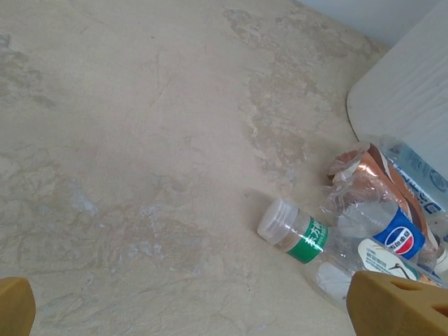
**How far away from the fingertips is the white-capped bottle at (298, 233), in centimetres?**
around 20.2 cm

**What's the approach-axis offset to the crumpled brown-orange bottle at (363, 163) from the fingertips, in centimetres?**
around 22.3 cm

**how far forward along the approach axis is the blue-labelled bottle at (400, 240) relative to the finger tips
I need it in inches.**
around 6.4 in

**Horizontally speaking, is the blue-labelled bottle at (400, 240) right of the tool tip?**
yes

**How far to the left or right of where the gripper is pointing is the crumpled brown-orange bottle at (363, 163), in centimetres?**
right: 17.8 cm

